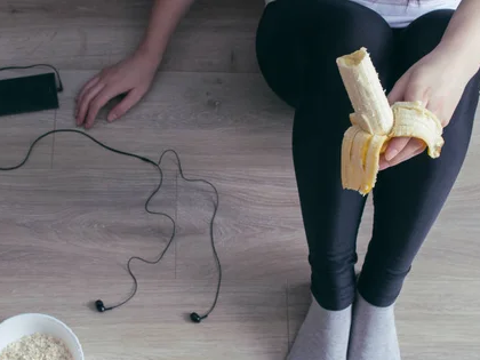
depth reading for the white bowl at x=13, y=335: 5 feet.
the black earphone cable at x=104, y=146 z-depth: 5 feet.
